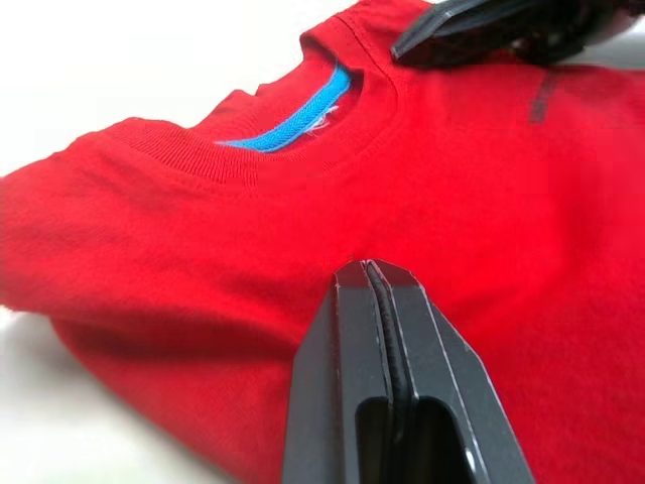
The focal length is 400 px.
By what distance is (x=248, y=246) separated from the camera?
102 mm

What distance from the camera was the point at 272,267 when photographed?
3.85 inches

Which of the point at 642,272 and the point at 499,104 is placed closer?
the point at 642,272

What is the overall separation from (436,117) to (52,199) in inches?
4.99

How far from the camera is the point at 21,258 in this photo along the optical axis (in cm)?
9.4

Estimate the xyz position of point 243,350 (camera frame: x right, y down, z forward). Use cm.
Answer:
(-1.8, 2.5, 9.0)

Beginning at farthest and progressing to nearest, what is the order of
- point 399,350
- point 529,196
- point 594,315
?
1. point 529,196
2. point 594,315
3. point 399,350

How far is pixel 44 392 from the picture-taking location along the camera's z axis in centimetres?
9.6

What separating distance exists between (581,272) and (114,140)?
0.454 feet

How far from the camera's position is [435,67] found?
0.552ft

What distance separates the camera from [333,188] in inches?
4.87

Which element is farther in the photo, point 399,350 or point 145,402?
point 145,402

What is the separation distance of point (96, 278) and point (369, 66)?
13.2 cm

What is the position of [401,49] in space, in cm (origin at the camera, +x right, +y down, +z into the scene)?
(3.3, -7.9, 16.3)

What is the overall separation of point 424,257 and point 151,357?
7.1cm

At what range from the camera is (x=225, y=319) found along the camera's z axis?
0.09 metres

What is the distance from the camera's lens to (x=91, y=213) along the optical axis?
0.10 metres

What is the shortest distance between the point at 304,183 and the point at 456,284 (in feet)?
0.18

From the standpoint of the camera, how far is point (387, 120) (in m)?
0.15

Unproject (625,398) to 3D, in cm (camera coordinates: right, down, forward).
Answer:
(5.8, 3.0, 7.5)

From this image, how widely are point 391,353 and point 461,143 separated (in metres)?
0.10

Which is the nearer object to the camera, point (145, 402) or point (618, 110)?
point (145, 402)

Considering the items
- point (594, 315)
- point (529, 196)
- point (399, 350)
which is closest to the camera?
point (399, 350)
